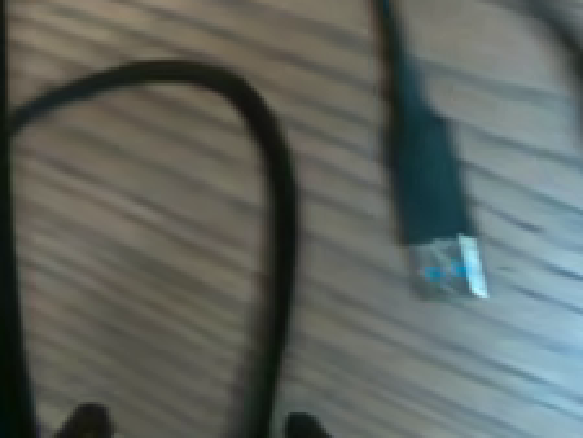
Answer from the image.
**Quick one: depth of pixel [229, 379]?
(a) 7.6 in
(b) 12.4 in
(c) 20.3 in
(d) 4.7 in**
(a) 7.6 in

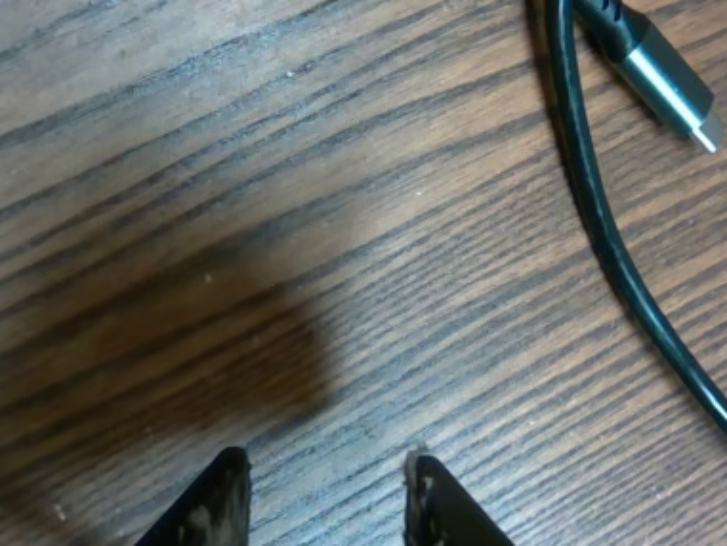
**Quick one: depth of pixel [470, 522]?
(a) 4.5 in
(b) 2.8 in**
(b) 2.8 in

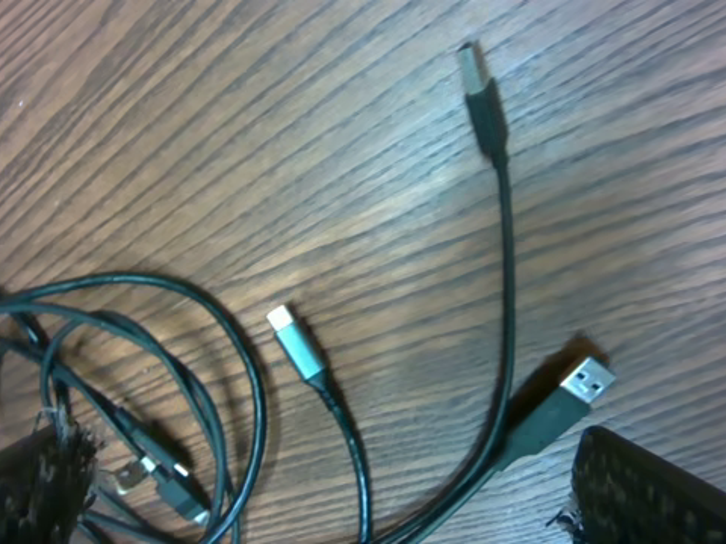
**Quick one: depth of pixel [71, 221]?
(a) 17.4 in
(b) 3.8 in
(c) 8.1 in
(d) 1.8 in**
(c) 8.1 in

